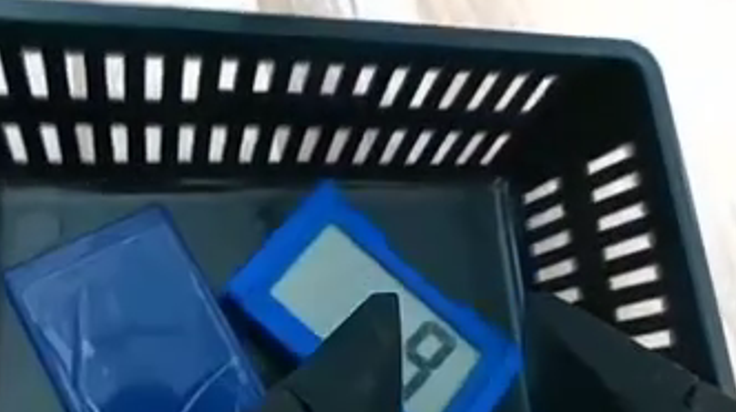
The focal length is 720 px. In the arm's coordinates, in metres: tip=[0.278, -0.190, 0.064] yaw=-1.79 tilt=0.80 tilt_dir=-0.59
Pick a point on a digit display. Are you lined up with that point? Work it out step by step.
Digit display: pixel (333, 275)
Going straight down, the gripper lands at: (340, 372)
Gap right in the image ≈ -0.006 m
Gap up in the image ≈ 0.020 m
Image right, in the arm's axes = (cos(yaw), sin(yaw)) = (cos(-1.79), sin(-1.79)) = (-0.217, -0.976)
Image up, in the arm's axes = (-sin(yaw), cos(yaw)) = (0.976, -0.217)
Move = gap right · image right + gap up · image up = -0.006 · (-0.217, -0.976) + 0.020 · (0.976, -0.217) = (0.021, 0.002) m
Goal = tip + move = (0.278, -0.190) + (0.021, 0.002) = (0.299, -0.188) m
Distance to move = √(0.021² + 0.002²) = 0.021 m
Lined up (within 0.02 m)? 0.021 ≥ 0.02, so no
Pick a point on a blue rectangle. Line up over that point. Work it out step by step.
Blue rectangle: pixel (147, 364)
Going straight down, the gripper lands at: (340, 372)
Gap right in the image ≈ -0.044 m
Gap up in the image ≈ -0.002 m
Image right, in the arm's axes = (cos(yaw), sin(yaw)) = (cos(-1.79), sin(-1.79)) = (-0.217, -0.976)
Image up, in the arm's axes = (-sin(yaw), cos(yaw)) = (0.976, -0.217)
Move = gap right · image right + gap up · image up = -0.044 · (-0.217, -0.976) + (-0.002) · (0.976, -0.217) = (0.008, 0.043) m
Goal = tip + move = (0.278, -0.190) + (0.008, 0.043) = (0.286, -0.147) m
Distance to move = √(0.008² + 0.043²) = 0.044 m
Lined up before the move (within 0.02 m)? 0.044 ≥ 0.02, so no
